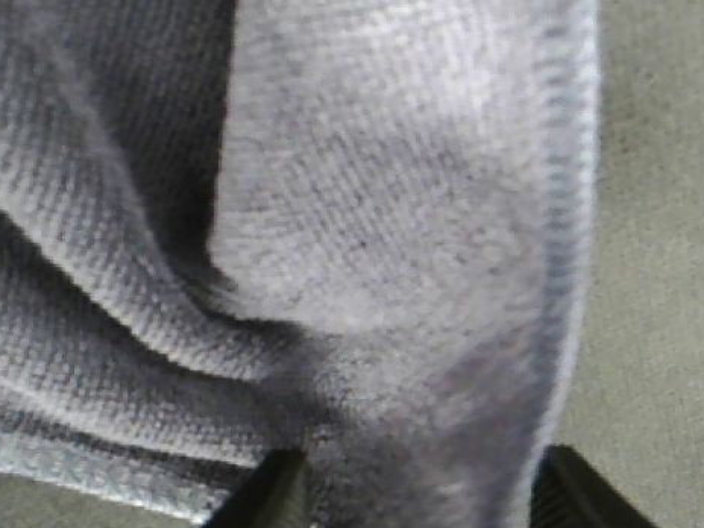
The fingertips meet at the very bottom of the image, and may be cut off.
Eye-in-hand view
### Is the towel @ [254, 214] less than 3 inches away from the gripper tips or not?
yes

